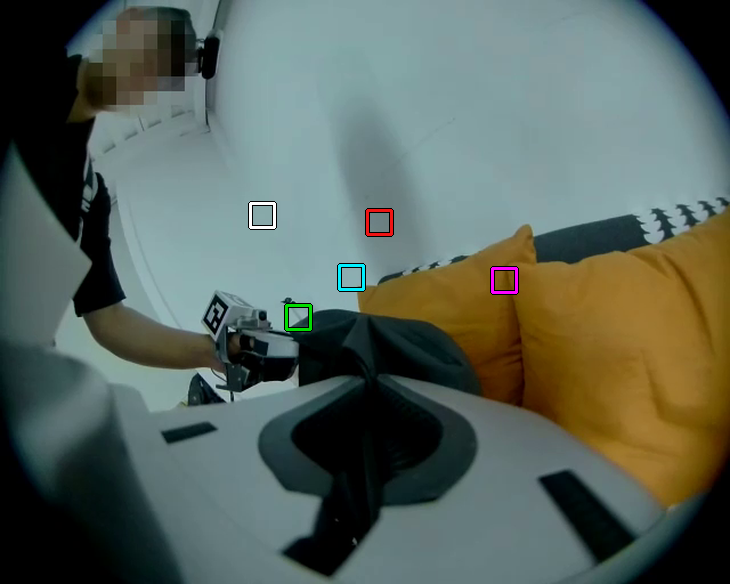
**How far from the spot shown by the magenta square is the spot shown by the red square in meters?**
0.420

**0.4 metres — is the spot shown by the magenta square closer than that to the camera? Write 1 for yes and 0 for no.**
1

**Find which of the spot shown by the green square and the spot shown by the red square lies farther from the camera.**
spot shown by the green square

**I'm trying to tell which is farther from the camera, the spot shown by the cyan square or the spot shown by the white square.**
spot shown by the white square

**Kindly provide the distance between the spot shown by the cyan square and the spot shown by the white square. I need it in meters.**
0.940

